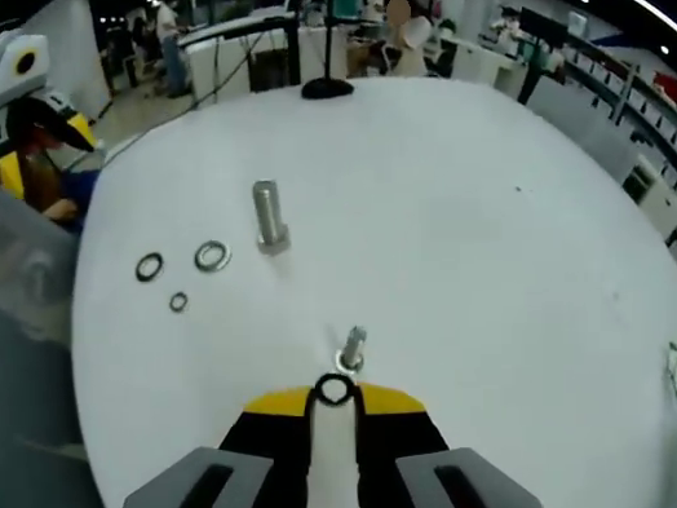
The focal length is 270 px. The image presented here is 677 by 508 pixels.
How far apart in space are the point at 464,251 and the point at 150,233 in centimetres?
33.4

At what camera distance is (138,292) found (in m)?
0.21

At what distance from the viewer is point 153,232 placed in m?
0.25

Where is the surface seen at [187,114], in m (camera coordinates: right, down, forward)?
(-0.307, -0.296, 0.456)

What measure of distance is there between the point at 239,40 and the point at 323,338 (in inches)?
79.04

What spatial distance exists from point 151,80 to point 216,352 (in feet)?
16.45

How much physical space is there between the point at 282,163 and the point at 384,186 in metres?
0.13

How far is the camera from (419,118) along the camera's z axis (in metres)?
0.45

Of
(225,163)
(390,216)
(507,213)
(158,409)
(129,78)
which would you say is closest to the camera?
(158,409)

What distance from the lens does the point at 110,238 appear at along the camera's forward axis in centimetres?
24.5

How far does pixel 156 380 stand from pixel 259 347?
0.09 meters

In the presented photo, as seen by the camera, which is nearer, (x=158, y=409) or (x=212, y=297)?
(x=158, y=409)

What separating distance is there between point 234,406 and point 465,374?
171 mm

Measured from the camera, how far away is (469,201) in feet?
1.00

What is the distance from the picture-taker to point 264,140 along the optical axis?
37.0 centimetres

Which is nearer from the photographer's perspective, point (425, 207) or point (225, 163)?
point (425, 207)

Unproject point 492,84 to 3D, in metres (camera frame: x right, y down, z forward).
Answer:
(1.738, -1.901, 2.274)

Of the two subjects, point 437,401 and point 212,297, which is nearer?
point 437,401

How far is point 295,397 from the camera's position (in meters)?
0.09

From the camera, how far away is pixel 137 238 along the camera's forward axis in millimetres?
247

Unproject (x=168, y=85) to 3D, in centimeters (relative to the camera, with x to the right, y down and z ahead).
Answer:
(-224.1, -232.0, 266.3)

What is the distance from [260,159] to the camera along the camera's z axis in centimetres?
33.7

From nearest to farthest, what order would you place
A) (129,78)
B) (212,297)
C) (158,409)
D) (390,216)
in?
(158,409) → (212,297) → (390,216) → (129,78)
